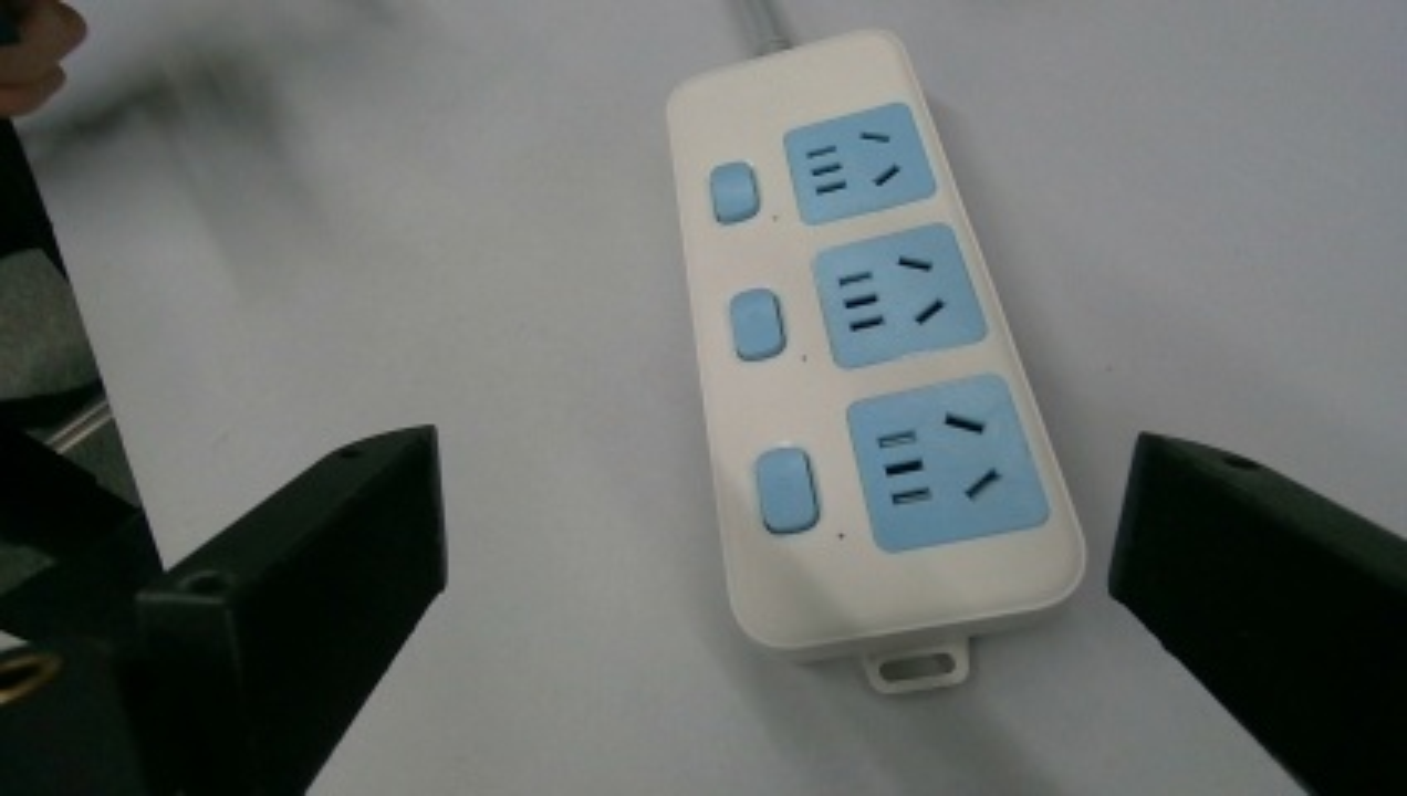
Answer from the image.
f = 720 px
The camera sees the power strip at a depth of 14.5 centimeters.
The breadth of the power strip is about 6.9 centimeters.
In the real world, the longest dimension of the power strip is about 17.5 centimeters.
